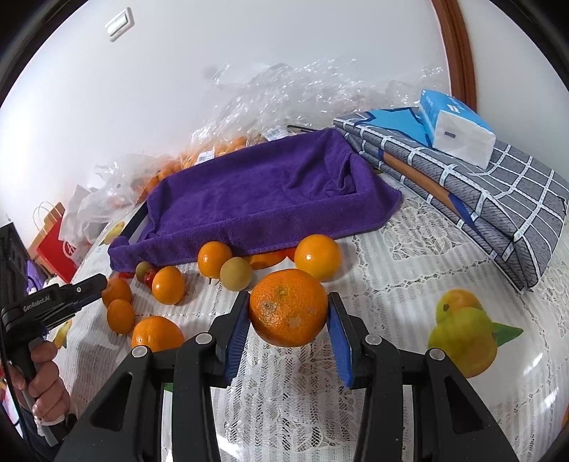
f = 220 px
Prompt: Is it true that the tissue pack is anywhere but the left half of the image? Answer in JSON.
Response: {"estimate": "yes"}

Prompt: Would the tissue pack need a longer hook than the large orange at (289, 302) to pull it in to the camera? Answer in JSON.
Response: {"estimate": "yes"}

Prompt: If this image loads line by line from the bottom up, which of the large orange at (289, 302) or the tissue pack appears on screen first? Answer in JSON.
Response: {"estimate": "the large orange"}

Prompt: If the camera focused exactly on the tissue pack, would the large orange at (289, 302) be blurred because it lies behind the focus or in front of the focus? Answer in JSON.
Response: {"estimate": "in front of the focus"}

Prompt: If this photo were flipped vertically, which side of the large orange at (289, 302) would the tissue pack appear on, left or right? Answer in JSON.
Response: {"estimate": "right"}

